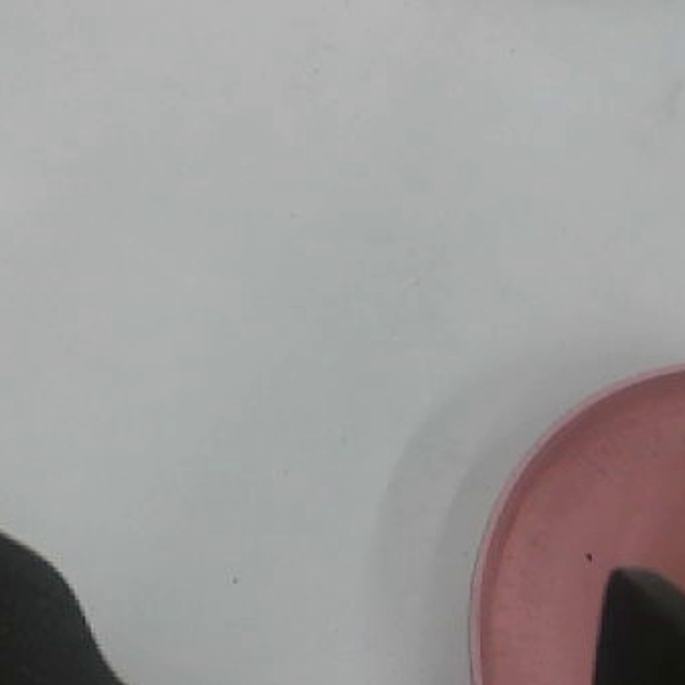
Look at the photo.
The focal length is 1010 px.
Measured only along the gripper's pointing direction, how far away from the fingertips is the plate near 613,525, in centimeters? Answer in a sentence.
Along the tool axis, the plate near 613,525 sits beyond the tool tip by 22.3 cm.
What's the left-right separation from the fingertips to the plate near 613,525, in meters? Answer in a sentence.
The lateral shift required before the jaws line up with the plate near 613,525 is 0.116 m right.
